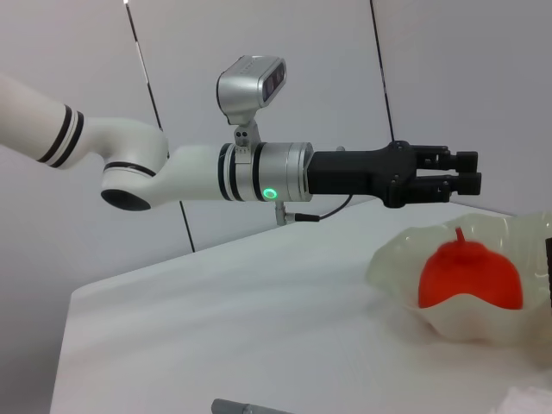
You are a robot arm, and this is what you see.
**How far is the point at (113, 142) from where the picture was taken? I need it in mm. Leave out the unit.**
509

**What's farther from the viewpoint: the point at (372, 103) or the point at (509, 363)?**
point at (372, 103)

**Tell me the distance from the viewpoint to the point at (418, 228). I need it in mm. Leave out the unit.**
568

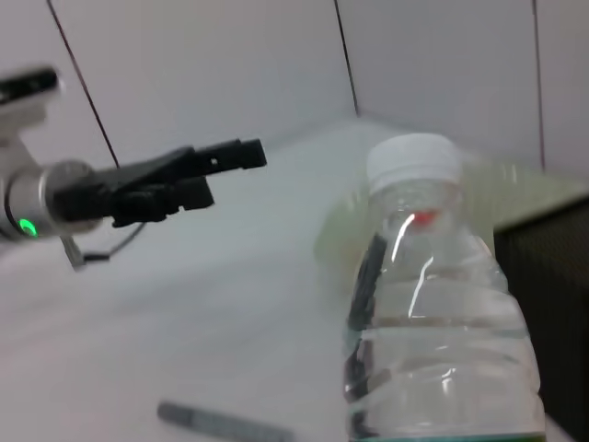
**How far is the point at (127, 390) from where the picture was taken? I need it in mm. Leave out the unit.**
451

**What's farther from the viewpoint: the point at (30, 181) or the point at (156, 344)?**
point at (156, 344)

**Tell me the distance from the viewpoint to the point at (354, 120). I need it in mm. Leave out the unit.**
928

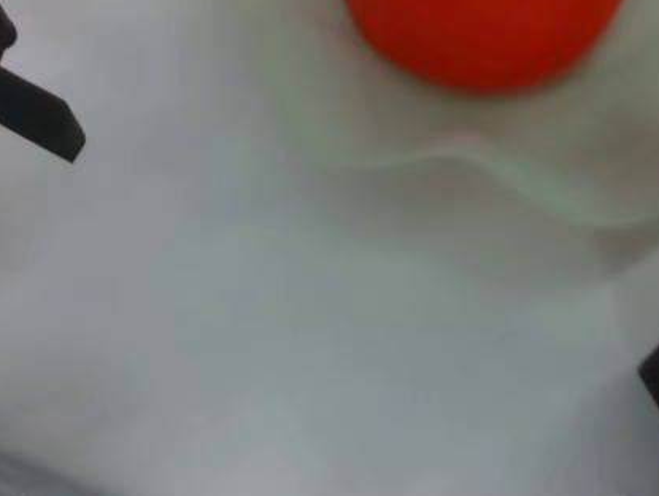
**How far is the point at (439, 100) from where the picture was taken? I need it in mm. Leave out the unit.**
294

**Tell me the distance from the viewpoint to the point at (580, 269). I need it in mm. Leave out the unit.**
273

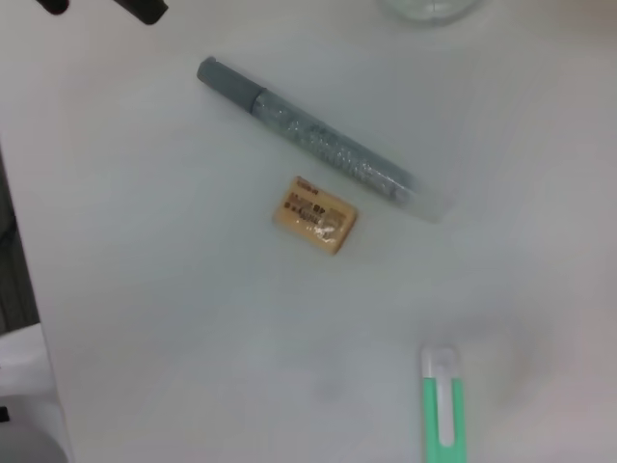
**How far is the point at (185, 301) from where the picture was taken? I need it in mm. Leave out the unit.**
261

**Tell me the distance from the viewpoint to the point at (71, 272). I need it in mm. Leave out the unit.**
271

